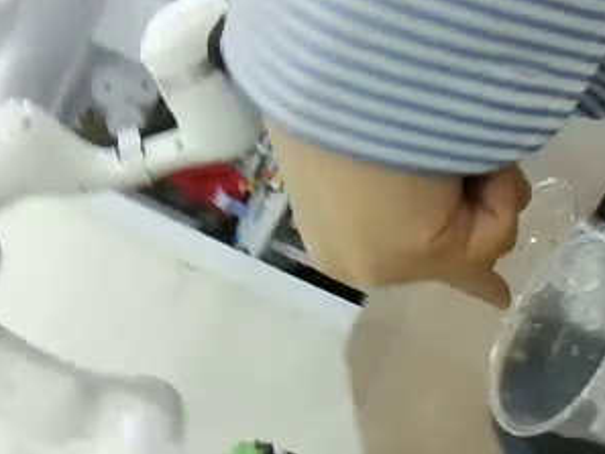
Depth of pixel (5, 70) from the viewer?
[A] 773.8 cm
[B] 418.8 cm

B

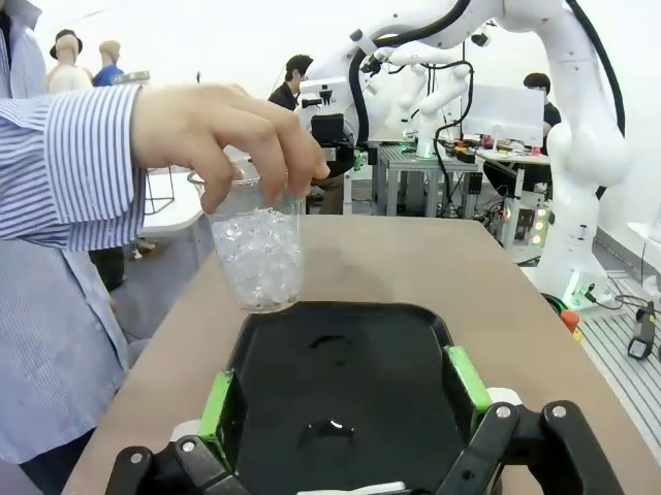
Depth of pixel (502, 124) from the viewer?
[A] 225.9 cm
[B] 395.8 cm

A

